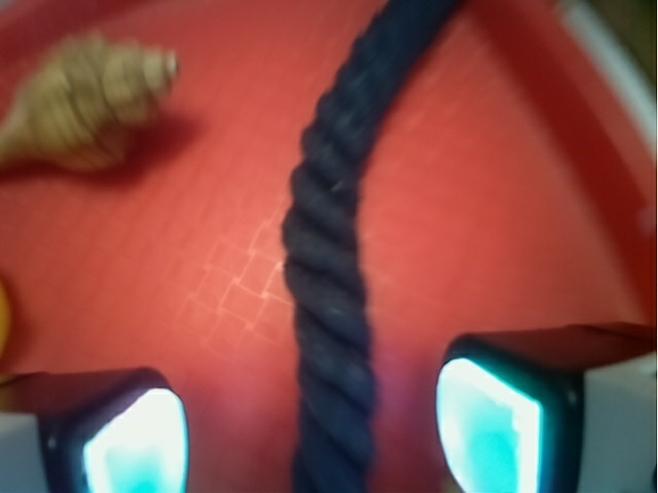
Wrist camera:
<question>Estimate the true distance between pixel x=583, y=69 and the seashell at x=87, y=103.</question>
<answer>121 millimetres</answer>
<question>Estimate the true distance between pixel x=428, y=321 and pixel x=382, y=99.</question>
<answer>59 millimetres</answer>
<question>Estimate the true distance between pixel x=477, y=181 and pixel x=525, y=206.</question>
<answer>14 millimetres</answer>
